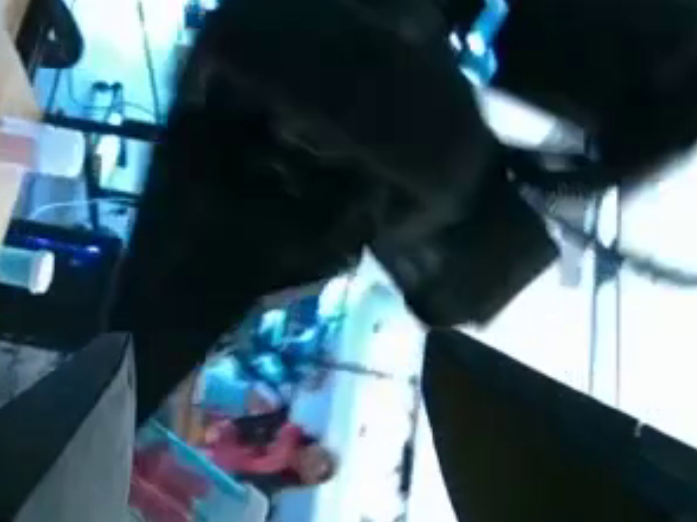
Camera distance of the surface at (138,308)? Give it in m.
About 0.223 meters.
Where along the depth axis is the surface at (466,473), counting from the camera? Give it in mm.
About 93 millimeters.
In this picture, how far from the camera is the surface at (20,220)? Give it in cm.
About 308.9 centimeters.
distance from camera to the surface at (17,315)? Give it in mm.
About 2952 millimeters.
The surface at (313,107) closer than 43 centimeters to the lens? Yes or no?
Yes.
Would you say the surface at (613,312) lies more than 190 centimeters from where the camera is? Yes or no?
Yes.
